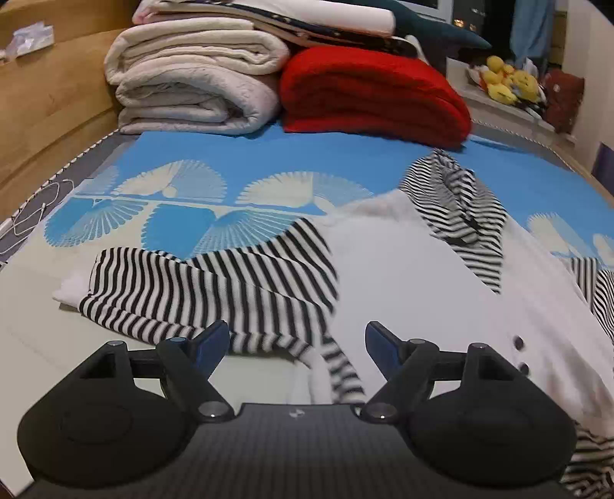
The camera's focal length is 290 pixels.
Input: Relative to the camera, is the spot at <488, 218> nearer than the spot at <259, 82>?
A. No
B. Yes
Output: B. Yes
Input: Relative to the camera, is the spot at <436, 272> nearer than the spot at <291, 454>?
A. No
B. Yes
Output: A. No
Input: Relative to the camera, is the spot at <351, 226> nearer than the spot at <507, 168>?
A. No
B. Yes
Output: B. Yes
Input: Depth to the spot at <415, 121>, please.
A. 70.9 cm
B. 108.2 cm
Output: A. 70.9 cm
Input: How far is the spot at <488, 218> located from the spot at <291, 454>?
A. 25.8 cm
B. 55.6 cm
Output: B. 55.6 cm
